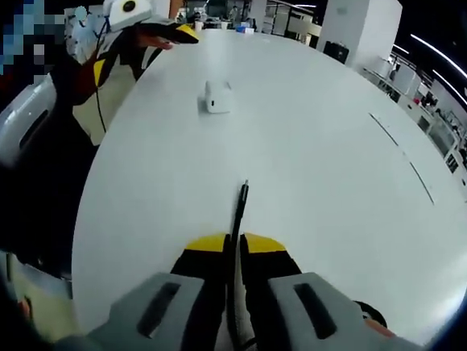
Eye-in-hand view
How far is the white table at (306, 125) from where the picture was taken? Measure in inches. Round it. Reply in plain English.
The range from the camera to the white table is 10 in.
Does the charger adapter measure less than 2 in from side to side?
Yes.
How far from the camera would you say the charger adapter is? Measure in inches. Round it. Reply in plain English.
Looking through the camera, the charger adapter is about 9 in away.
